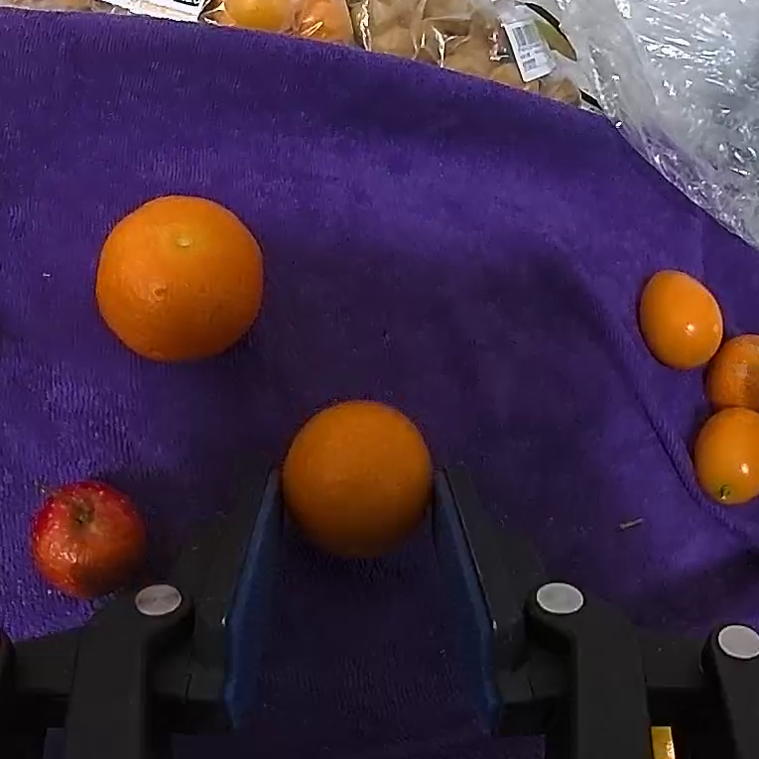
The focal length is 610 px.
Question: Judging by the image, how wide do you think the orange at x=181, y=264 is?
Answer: about 0.039 meters

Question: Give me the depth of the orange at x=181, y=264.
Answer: about 0.129 meters

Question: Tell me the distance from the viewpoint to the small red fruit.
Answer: about 0.101 meters

